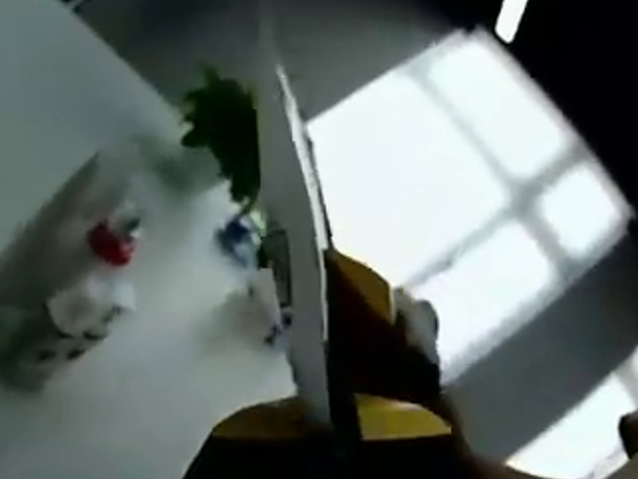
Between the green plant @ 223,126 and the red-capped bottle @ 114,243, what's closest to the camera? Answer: red-capped bottle
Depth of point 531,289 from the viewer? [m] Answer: 2.25
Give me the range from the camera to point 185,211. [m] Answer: 0.99
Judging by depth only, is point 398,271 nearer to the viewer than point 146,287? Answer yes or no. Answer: No
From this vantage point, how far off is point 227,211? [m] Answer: 1.43
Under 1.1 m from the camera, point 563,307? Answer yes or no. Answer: No
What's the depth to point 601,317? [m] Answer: 2.12
